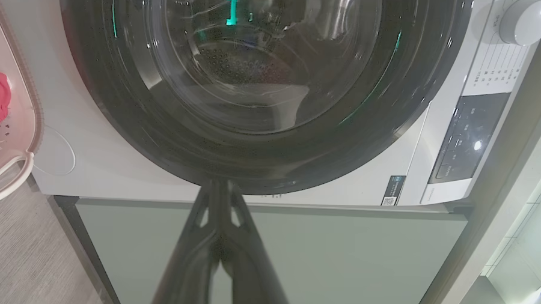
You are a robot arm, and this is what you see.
Query: Check whether the distance from the camera to the point at x=464, y=215 exceeds 30 cm. Yes or no?
Result: yes
Query: Can you tell if the point at x=41, y=45 is more than 60 cm away from the camera? Yes or no?
Result: no
Query: the point at x=422, y=206 further than 90 cm from cam
Yes or no?
Result: no
Query: In this picture, how far from the camera is the point at x=73, y=292 (centimeters)? Digits only.
Result: 70
